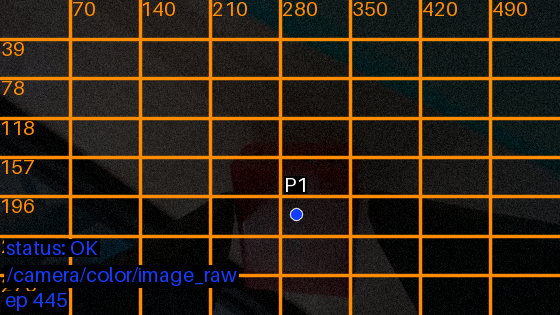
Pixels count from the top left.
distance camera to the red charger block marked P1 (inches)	4
